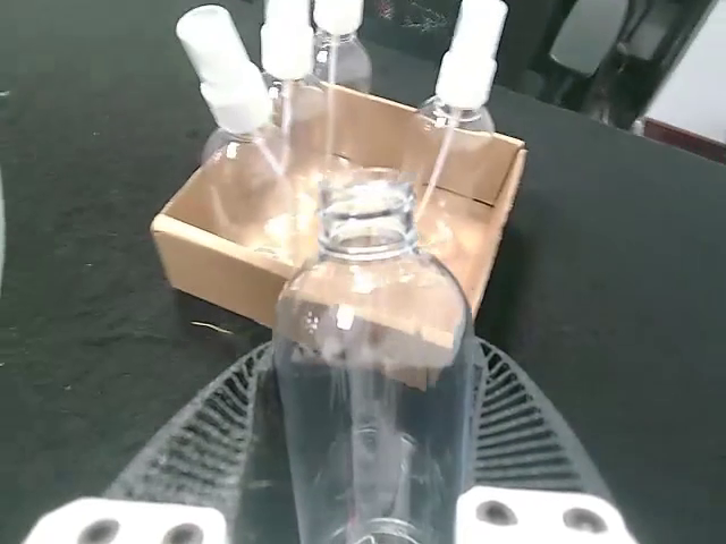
farther from camera (point <161, 481> vs point <335, 25>): point <335, 25>
point <687, 181> / point <75, 210> distance: 39.1 cm
closer to camera (point <75, 210> vs point <687, 181>): point <75, 210>
point <390, 401> to point <161, 481> straight line: 4.2 cm
point <489, 319>/point <390, 401> farther from lens: point <489, 319>
depth to point <511, 482>: 8.3 cm
spatial distance point <489, 319> to point <335, 25>: 16.8 cm
